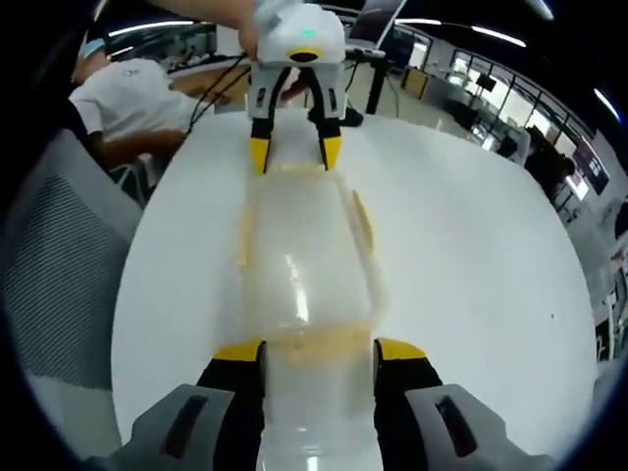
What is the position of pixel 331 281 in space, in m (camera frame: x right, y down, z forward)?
(0.011, 0.032, 0.170)

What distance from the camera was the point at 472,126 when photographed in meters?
2.899

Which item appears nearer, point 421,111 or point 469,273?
point 469,273

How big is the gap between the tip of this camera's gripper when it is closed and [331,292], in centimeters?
3.9

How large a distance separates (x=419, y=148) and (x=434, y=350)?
13.69 inches

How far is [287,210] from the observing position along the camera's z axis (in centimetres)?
20.8

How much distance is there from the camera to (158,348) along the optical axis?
0.382ft

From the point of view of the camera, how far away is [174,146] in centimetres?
41.0

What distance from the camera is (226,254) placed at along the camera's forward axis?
0.173 m

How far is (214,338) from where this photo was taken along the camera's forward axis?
0.434ft

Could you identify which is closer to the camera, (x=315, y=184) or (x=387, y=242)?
(x=387, y=242)

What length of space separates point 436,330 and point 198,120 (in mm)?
522

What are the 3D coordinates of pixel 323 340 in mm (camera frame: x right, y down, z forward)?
(4, 73, 142)

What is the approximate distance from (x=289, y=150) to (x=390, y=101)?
3594 mm

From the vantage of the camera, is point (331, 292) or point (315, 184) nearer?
point (331, 292)

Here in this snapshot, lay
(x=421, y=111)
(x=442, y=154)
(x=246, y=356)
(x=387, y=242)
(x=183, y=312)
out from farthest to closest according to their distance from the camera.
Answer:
(x=421, y=111), (x=442, y=154), (x=387, y=242), (x=183, y=312), (x=246, y=356)

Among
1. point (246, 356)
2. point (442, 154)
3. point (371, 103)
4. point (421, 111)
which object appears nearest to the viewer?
point (246, 356)

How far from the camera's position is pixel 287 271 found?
0.560ft

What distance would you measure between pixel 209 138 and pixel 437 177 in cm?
38.0

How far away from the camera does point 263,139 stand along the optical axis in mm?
201

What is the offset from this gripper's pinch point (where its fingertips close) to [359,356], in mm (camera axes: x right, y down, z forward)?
(20, 31, 9)

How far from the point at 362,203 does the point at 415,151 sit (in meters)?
0.205

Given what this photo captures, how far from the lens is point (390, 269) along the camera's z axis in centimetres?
18.2

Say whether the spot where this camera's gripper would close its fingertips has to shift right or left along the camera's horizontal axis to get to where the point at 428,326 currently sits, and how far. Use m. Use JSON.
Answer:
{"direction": "right", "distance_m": 0.086}

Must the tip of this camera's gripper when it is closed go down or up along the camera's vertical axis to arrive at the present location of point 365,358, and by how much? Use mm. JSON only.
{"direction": "down", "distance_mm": 33}

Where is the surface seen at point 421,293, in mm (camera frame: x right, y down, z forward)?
(96, 48, 171)

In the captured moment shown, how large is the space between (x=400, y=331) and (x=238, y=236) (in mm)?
165
